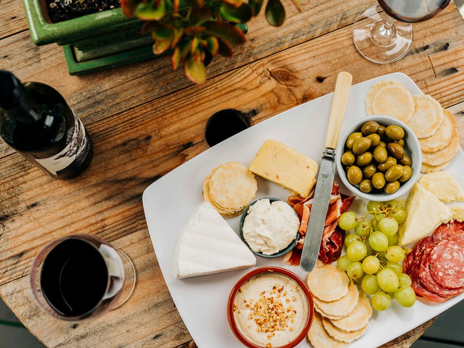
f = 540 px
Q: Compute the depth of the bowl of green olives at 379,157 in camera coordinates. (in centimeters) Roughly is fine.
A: It's roughly 58 cm from the lens.
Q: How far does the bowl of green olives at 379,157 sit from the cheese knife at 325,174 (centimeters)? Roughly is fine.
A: Roughly 6 cm in a straight line.
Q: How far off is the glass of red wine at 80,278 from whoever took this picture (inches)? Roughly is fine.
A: 22 in, roughly.
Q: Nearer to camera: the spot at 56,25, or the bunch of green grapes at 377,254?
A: The spot at 56,25 is closer.
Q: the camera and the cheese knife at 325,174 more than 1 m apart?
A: no
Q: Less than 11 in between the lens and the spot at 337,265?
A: no
